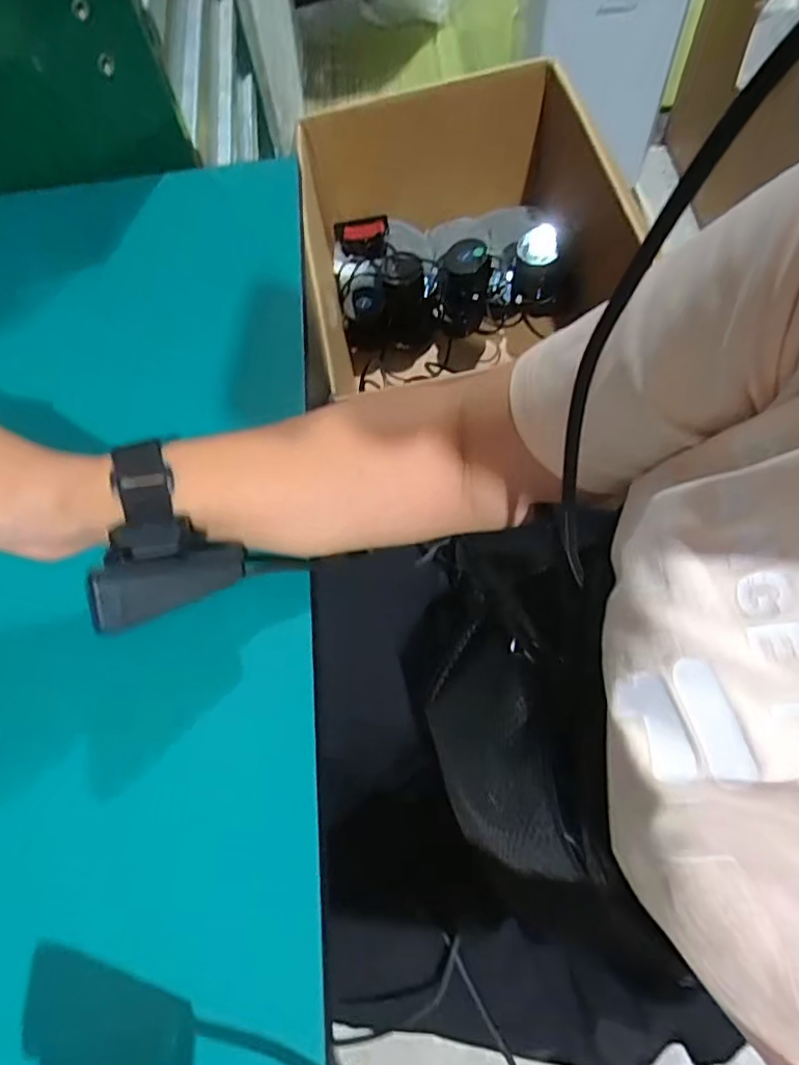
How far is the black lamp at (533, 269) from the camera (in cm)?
96.6
